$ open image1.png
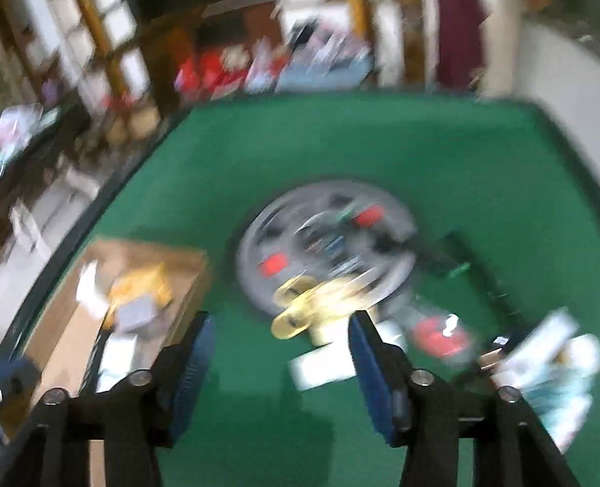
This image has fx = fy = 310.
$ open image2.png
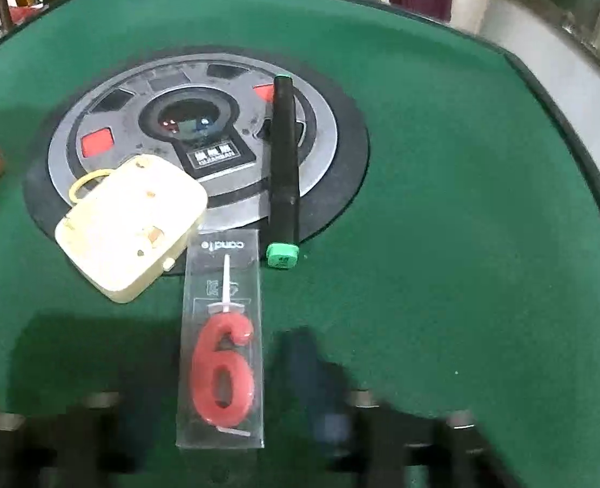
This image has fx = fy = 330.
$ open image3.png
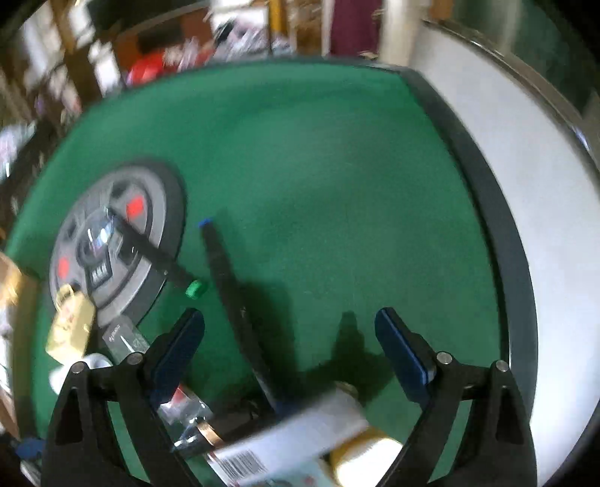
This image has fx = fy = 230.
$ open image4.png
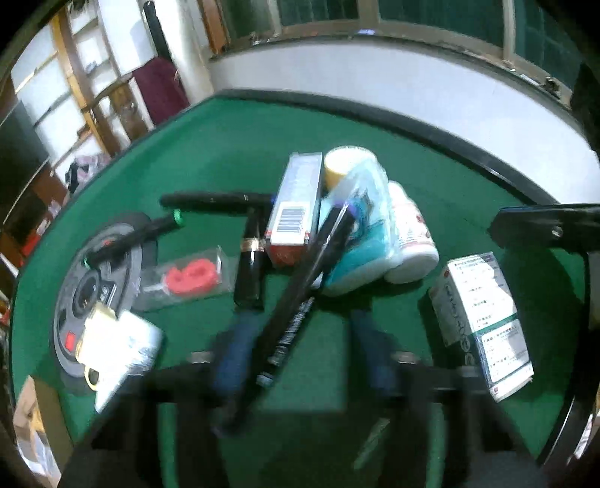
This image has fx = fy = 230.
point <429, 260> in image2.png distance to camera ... 16.1 centimetres
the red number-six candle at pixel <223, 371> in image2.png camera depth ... 11.0 centimetres
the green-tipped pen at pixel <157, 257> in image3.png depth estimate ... 16.0 centimetres
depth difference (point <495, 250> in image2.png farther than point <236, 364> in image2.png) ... 6.2 centimetres
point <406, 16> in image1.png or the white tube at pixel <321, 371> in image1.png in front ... the white tube at pixel <321, 371> in image1.png
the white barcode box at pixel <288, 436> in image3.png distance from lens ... 8.7 centimetres
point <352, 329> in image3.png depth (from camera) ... 13.7 centimetres
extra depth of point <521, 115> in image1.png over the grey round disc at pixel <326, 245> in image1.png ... 12.7 centimetres
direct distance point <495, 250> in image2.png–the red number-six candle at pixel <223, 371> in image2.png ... 16.2 centimetres
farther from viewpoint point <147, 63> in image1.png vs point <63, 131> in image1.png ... point <63, 131> in image1.png
